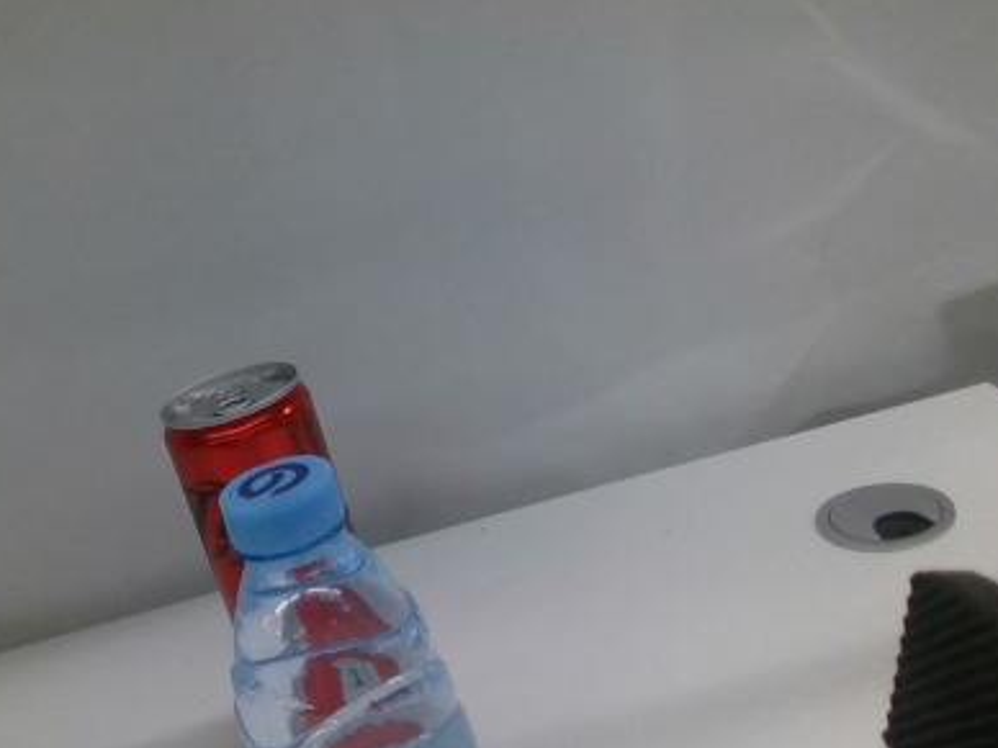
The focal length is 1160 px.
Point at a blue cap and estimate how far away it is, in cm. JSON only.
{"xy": [284, 497], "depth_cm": 29.5}
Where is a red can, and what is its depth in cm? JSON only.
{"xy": [237, 420], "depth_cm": 41.5}
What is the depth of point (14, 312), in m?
0.59
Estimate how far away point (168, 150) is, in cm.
56.8
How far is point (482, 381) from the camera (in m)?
0.62
